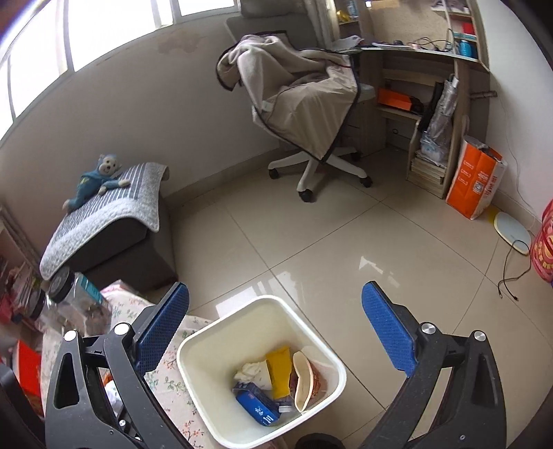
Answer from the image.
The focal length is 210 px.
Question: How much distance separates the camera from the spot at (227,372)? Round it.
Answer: 0.40 meters

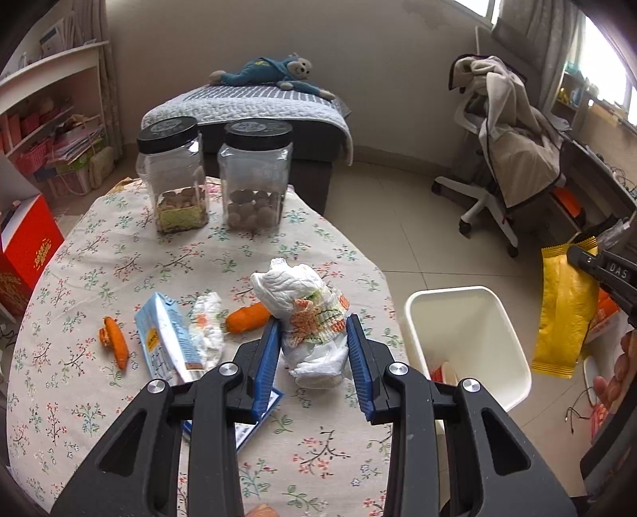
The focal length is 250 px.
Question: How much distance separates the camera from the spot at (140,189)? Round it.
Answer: 0.39 meters

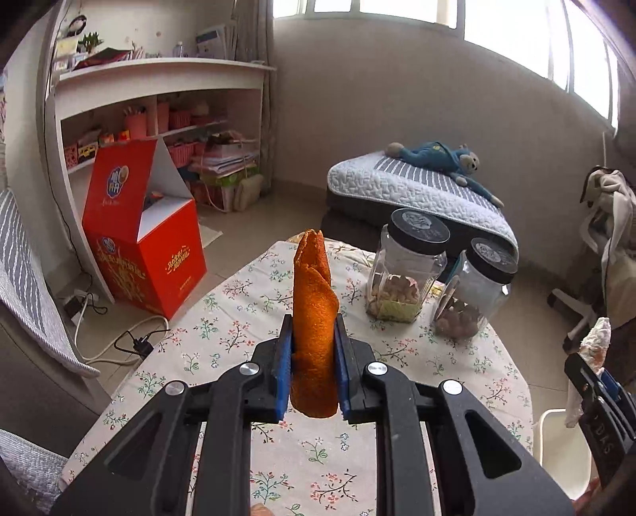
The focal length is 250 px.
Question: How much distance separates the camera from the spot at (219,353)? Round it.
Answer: 0.31 meters

